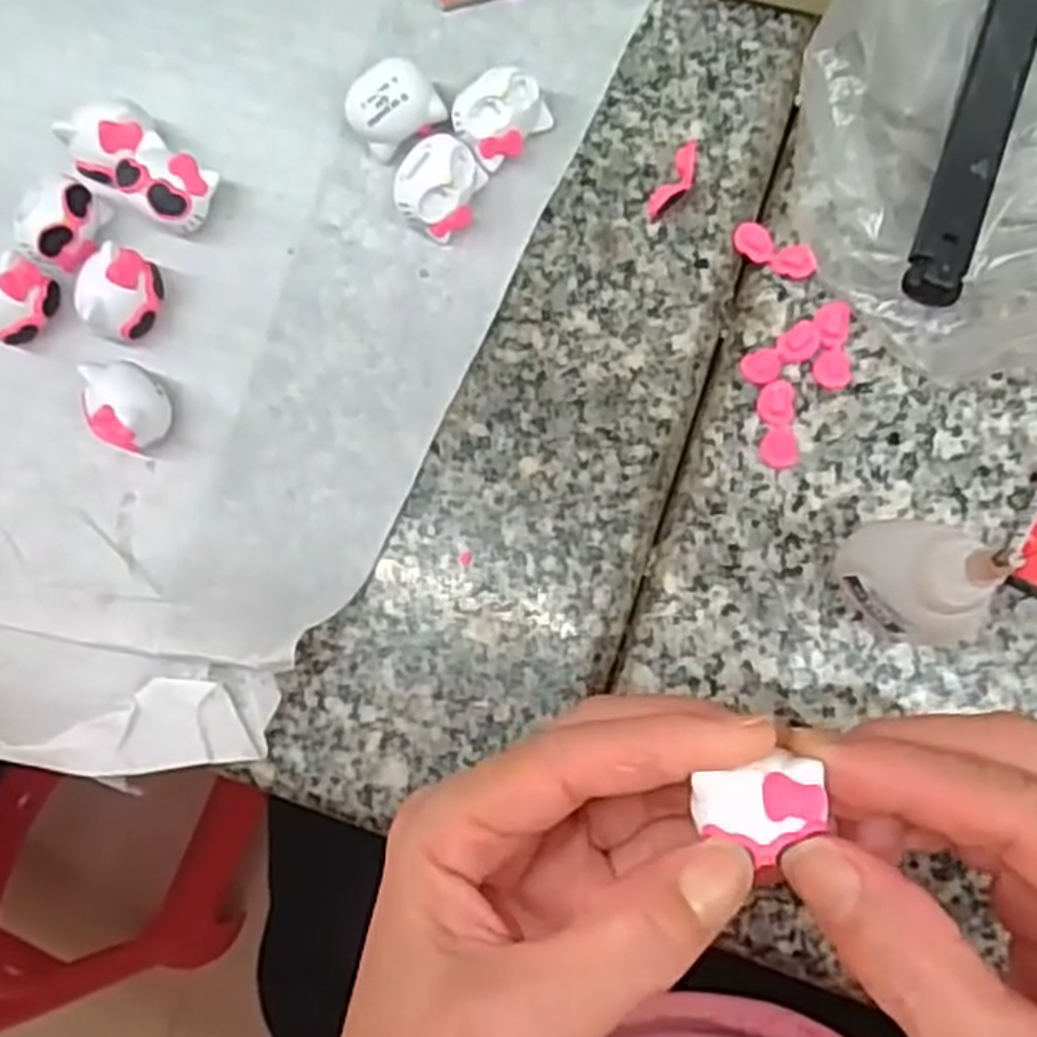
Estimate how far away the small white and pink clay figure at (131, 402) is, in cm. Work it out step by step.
Opposite edges: (82, 407), (172, 407)
Physical span ≈ 2.6 cm
Span in pixels = 172 - 82 = 90 px
Focal length ≈ 1000 px
Distance from the camera = focal length * physical span / span in pixels = 1000 * 2.6 / 90 = 28.9 cm
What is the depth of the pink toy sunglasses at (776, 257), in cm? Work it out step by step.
Opposite edges: (733, 234), (815, 271)
Physical span ≈ 2.6 cm
Span in pixels = sqrt((815 - 733)^2 + (271 - 234)^2) = 90 px
Distance from the camera = focal length * physical span / span in pixels = 1000 * 2.6 / 90 = 28.9 cm
